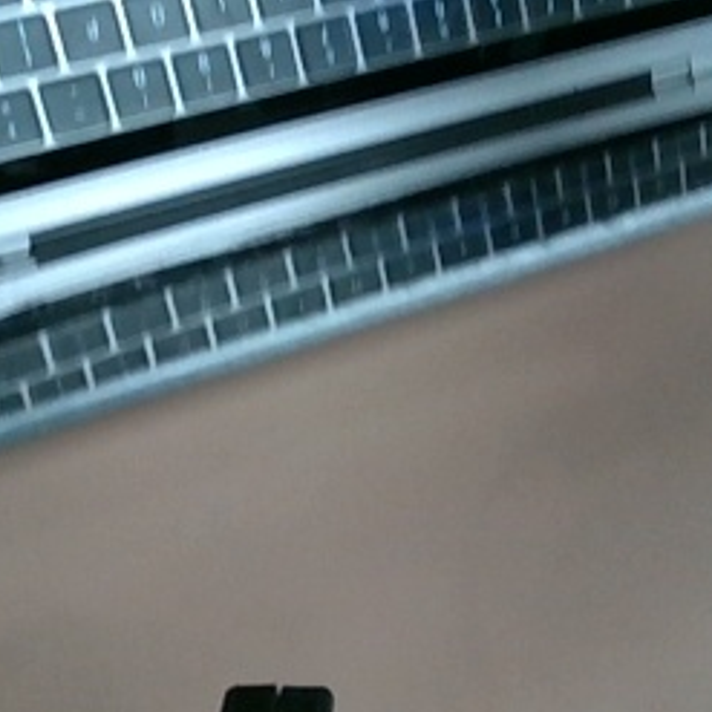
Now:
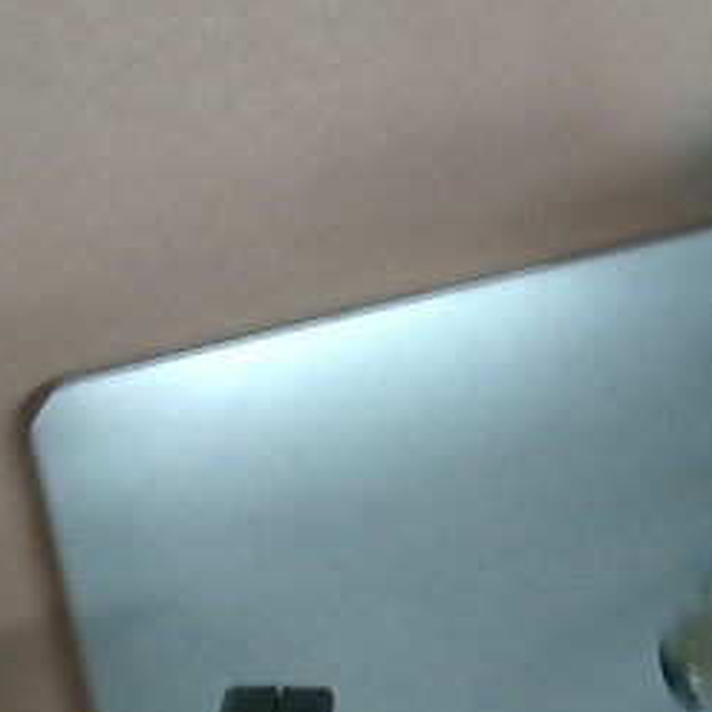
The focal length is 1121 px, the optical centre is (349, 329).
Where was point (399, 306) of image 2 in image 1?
out of view
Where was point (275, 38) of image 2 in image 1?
out of view
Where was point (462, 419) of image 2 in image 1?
out of view
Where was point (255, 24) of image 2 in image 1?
out of view
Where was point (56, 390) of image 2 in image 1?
out of view
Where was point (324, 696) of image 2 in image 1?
on the gripper
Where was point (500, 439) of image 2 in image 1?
out of view
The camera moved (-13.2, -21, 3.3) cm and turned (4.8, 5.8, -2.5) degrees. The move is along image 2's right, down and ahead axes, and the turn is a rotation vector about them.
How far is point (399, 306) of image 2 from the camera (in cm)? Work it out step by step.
Match in image 1: out of view, so can't triangulate
Depth by eye ≈ 24.7 cm
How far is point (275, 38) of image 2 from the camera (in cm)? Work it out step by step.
Match in image 1: out of view, so can't triangulate
Depth by eye ≈ 23.2 cm
